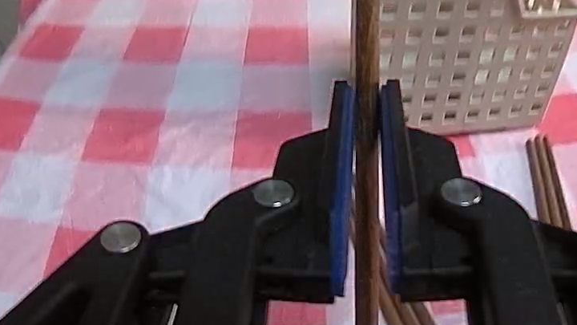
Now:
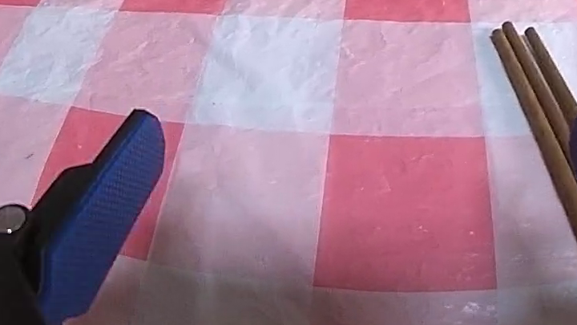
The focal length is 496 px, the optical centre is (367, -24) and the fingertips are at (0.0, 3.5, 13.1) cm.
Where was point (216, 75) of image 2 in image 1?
[153, 206]
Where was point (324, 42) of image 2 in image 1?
[219, 185]
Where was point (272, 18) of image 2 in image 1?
[185, 168]
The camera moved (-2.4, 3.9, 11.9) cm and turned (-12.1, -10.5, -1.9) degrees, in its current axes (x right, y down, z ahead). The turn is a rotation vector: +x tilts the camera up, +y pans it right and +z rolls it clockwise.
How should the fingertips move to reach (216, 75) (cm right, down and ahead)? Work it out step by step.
Same point in image 1: (153, 206)
Lens distortion: too large to triangulate
Depth by eye ≈ 19.3 cm
Right of the camera ≈ -6.1 cm
Down from the camera ≈ 4.1 cm
Offset = (right, down, depth) − fingertips = (-6.1, 4.1, 19.3) − (0.0, 3.5, 13.1) = (-6.1, 0.6, 6.2) cm
Between the fingers? no
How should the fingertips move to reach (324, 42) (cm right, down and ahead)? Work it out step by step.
Same point in image 1: (219, 185)
Lens distortion: too large to triangulate
Depth by eye ≈ 20.7 cm
Right of the camera = (x − centre x) × depth / focal length = (324 − 367) × 20.7 / 496 = -1.8 cm
Down from the camera = (y − centre y) × depth / focal length = (42 − (-24)) × 20.7 / 496 = 2.8 cm
Offset = (right, down, depth) − fingertips = (-1.8, 2.8, 20.7) − (0.0, 3.5, 13.1) = (-1.8, -0.7, 7.6) cm
Between the fingers? no
